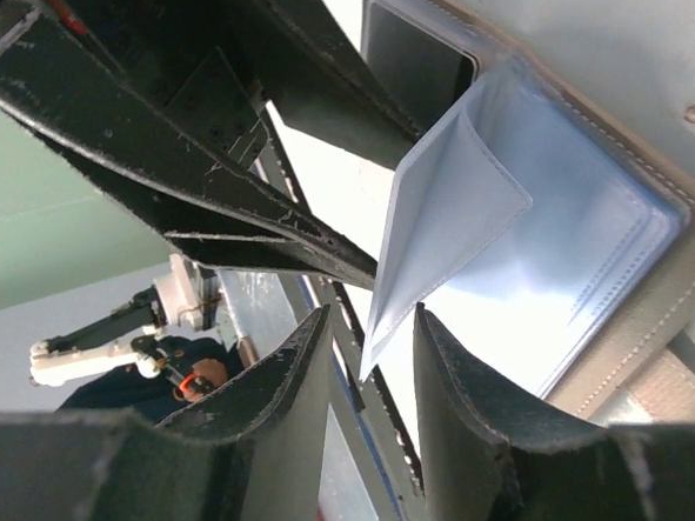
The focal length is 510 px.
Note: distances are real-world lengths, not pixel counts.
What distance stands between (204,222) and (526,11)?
0.116m

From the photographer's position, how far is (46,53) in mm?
113

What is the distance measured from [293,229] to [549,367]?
0.100m

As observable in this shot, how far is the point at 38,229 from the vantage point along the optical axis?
5.765ft

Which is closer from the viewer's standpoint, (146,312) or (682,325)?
(682,325)

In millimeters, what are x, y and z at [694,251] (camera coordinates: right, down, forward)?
(82, -2, 114)

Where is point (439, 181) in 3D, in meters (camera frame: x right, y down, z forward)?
(0.024, -0.020, 0.130)

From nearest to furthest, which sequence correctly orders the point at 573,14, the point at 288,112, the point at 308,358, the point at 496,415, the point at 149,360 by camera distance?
the point at 496,415
the point at 308,358
the point at 573,14
the point at 288,112
the point at 149,360

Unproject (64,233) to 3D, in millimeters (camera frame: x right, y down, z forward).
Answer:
(-980, -94, 1807)

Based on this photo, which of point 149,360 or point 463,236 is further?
point 149,360

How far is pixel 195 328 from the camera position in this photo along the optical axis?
112.1 cm

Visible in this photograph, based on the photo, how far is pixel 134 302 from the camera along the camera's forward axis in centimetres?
110.5

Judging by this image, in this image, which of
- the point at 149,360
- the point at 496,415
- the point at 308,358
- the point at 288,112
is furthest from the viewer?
the point at 149,360

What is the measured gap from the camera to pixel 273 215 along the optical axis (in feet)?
0.480

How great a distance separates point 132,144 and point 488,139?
0.325ft

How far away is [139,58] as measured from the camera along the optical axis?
14.6 centimetres

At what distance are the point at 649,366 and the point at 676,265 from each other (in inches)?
1.31

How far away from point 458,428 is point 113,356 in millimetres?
1111

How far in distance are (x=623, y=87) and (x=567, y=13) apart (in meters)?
0.025

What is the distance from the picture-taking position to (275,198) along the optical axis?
0.147 meters

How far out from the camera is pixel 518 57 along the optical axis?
0.143 meters

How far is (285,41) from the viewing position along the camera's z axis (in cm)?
15.3

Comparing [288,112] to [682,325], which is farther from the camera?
[288,112]
